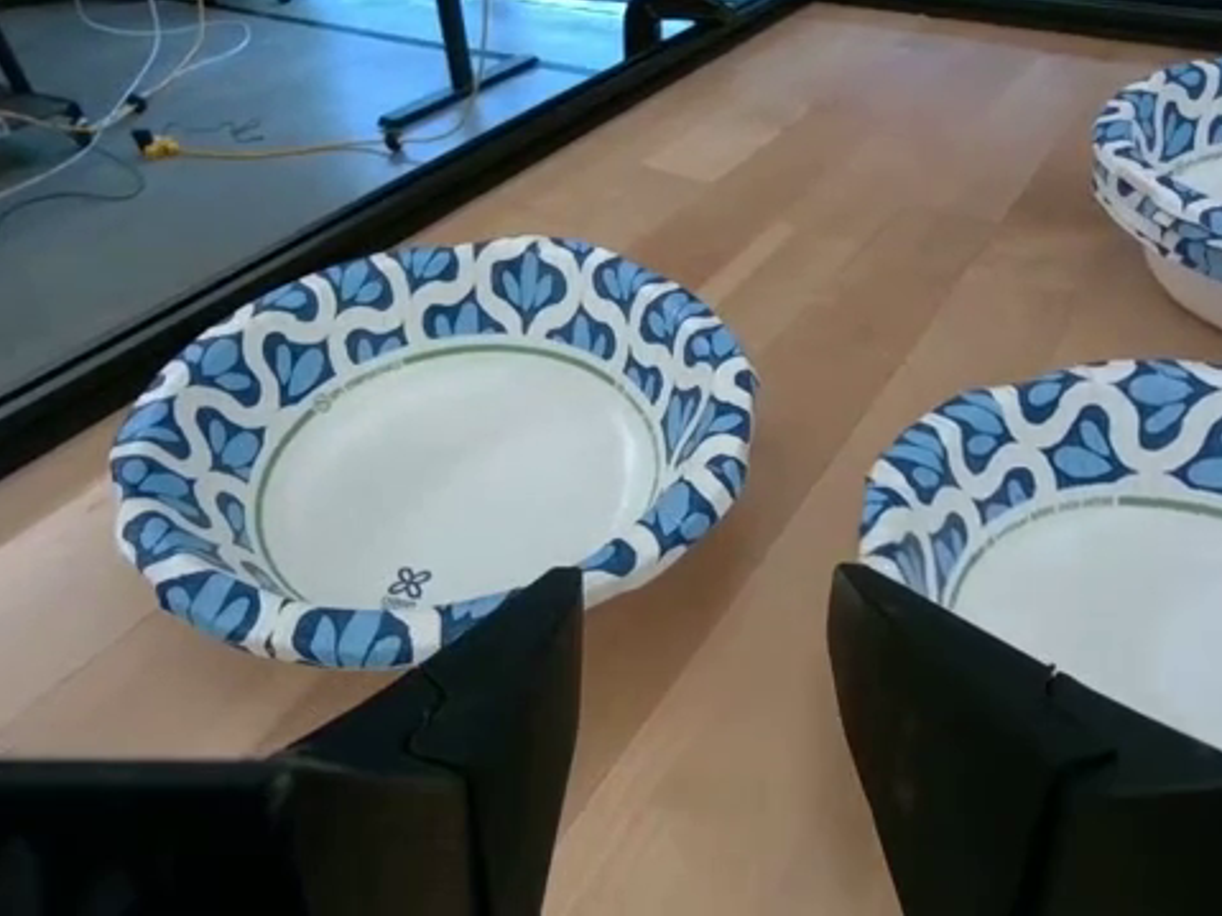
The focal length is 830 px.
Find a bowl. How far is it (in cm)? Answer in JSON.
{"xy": [455, 422], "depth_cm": 28.2}
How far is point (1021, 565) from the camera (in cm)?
22.5
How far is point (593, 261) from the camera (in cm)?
28.6
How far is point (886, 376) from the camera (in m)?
0.296
